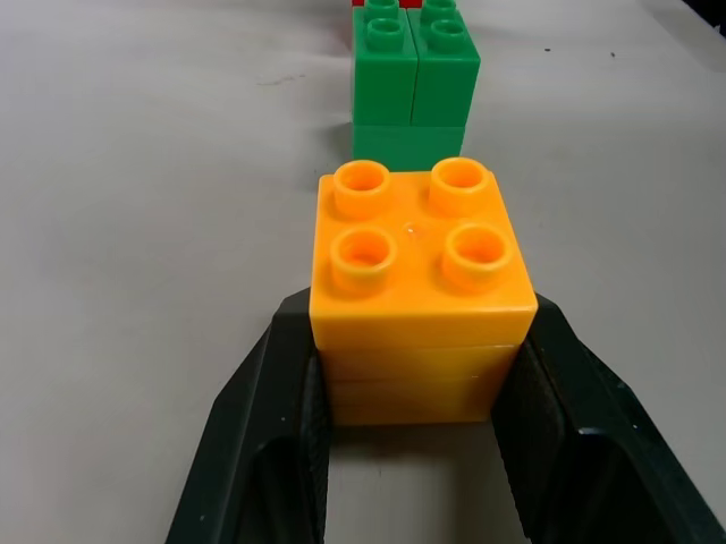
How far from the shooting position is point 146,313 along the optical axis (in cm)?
10.7

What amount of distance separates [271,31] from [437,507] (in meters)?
0.211

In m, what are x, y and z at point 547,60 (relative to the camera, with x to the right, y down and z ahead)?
(0.083, -0.096, 0.200)

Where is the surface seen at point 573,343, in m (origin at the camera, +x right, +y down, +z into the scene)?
(0.032, 0.011, 0.067)

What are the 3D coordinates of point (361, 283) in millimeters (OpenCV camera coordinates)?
(0, 1, 64)

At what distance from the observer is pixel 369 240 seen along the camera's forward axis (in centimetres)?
7.0

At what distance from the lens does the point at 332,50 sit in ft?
0.652

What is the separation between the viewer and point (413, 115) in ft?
0.412

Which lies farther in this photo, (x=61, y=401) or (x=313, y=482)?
(x=61, y=401)

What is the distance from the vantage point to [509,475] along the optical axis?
7.9 centimetres

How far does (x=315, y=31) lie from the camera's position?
0.690 feet

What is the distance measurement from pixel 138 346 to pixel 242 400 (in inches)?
2.01

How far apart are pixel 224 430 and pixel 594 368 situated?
52mm

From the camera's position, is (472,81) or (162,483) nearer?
(162,483)

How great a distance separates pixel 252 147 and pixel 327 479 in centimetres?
11.4

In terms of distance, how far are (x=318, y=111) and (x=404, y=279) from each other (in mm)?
121

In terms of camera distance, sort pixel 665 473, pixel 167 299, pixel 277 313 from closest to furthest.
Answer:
pixel 665 473 → pixel 277 313 → pixel 167 299

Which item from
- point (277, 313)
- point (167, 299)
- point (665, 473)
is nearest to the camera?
point (665, 473)

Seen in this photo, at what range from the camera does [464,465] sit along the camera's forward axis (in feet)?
0.265

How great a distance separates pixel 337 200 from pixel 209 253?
5.7 cm

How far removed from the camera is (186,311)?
108 mm

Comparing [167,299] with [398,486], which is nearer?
[398,486]

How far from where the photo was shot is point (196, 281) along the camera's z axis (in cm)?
11.4
